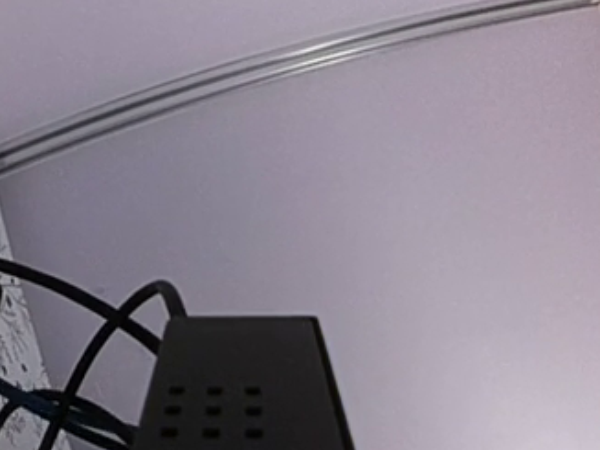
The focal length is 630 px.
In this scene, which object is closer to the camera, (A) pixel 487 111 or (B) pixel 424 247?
(B) pixel 424 247

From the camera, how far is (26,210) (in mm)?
749

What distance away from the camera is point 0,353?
1.740 feet

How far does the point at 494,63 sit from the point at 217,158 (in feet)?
1.397

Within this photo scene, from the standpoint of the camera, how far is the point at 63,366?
692 millimetres

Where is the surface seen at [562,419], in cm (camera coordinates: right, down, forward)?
(36.1, 25.3, 77.2)

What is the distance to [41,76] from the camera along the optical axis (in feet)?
2.085

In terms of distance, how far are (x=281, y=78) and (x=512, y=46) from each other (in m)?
0.353

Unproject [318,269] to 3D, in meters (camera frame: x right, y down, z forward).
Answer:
(0.023, 0.054, 0.773)

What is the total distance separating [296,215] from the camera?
0.784 metres

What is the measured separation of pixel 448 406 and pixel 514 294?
174 millimetres

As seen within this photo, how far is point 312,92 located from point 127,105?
242mm

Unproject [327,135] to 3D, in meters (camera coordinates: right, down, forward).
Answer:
(0.036, -0.117, 0.813)

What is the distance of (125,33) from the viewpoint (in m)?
0.626

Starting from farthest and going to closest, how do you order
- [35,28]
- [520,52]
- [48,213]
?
[520,52], [48,213], [35,28]

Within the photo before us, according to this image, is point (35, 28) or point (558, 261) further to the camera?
point (558, 261)

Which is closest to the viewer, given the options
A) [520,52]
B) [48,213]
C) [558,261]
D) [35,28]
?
[35,28]

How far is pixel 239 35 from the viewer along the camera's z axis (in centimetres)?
72.6

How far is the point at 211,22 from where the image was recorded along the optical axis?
2.207 ft

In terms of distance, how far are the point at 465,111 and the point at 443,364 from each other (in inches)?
13.66

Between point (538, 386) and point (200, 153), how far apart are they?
1.768ft

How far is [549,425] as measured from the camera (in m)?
0.768
